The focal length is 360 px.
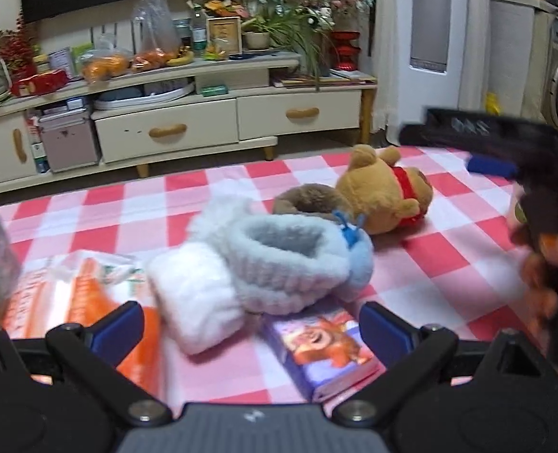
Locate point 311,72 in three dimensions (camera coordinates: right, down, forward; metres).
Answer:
(0.130, -0.585, 1.274)

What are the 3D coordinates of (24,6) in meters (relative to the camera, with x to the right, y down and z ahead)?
(-0.975, -0.866, 0.926)

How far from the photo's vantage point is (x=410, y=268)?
0.959ft

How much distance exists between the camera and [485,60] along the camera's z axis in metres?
1.182

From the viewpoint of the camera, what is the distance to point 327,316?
21.8 centimetres

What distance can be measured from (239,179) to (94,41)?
1.196 meters

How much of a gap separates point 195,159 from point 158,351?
4.035ft

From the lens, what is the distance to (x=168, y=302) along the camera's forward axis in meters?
0.204

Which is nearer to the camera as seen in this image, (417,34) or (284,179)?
(284,179)

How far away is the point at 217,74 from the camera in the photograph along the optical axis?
117.2 cm

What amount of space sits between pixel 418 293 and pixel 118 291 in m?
0.219

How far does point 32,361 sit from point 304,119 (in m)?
1.318

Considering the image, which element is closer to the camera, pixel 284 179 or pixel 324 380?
pixel 324 380

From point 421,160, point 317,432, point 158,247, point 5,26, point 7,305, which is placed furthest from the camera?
point 5,26

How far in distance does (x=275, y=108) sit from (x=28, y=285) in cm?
118.9

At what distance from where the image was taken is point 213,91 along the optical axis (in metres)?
1.170

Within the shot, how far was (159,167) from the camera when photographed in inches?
51.60

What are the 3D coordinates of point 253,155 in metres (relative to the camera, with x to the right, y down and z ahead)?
(-0.098, -0.274, 1.368)

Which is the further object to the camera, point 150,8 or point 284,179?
point 150,8

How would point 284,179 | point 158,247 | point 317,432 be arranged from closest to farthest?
point 317,432 → point 158,247 → point 284,179

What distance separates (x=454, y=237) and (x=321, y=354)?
0.210 m

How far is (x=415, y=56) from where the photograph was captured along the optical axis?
1221mm

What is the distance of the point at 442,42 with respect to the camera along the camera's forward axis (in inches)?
45.47
